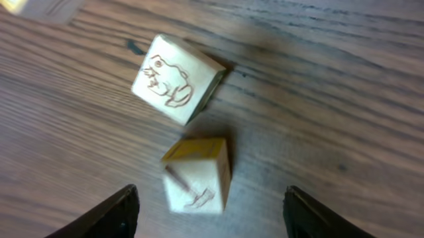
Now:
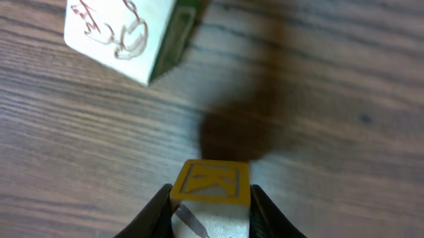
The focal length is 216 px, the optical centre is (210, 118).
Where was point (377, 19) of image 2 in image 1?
[349, 97]
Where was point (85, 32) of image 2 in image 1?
[148, 86]
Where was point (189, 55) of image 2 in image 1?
[211, 104]
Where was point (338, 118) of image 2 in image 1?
[320, 164]
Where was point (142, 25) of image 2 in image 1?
[188, 87]
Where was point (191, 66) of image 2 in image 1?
[212, 112]
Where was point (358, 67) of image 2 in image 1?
[336, 128]
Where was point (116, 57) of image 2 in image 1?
[166, 104]
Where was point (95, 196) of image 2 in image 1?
hidden
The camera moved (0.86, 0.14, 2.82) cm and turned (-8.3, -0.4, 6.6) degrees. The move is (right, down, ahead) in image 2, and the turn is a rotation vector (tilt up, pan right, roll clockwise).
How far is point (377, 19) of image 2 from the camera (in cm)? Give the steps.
In image 1: (349, 97)
Lens distortion: small
Corrected for the turn = (349, 97) rotated by (8.3, 0.4, -6.6) degrees = (350, 48)
Shift in y = 48 − 19 = 29 px
Pixels from centre = 48 − 118 = -70 px
Depth = (focal length × move down − pixels from centre × move ahead) / shift = (216 × 0.14 − (-70) × 2.82) / 29 = (30.24 − (-197.4)) / 29 = 227.64 / 29 = 7.8 cm
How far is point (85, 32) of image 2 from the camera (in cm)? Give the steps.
In image 1: (148, 86)
Lens distortion: small
Corrected for the turn = (148, 86) rotated by (8.3, 0.4, -6.6) degrees = (143, 61)
Shift in x = 143 − 85 = 58 px
Pixels from centre = 143 − 210 = -67 px
Depth = (focal length × move right − pixels from centre × move ahead) / shift = (216 × 0.86 − (-67) × 2.82) / 58 = (185.76 − (-188.94)) / 58 = 374.7 / 58 = 6.5 cm
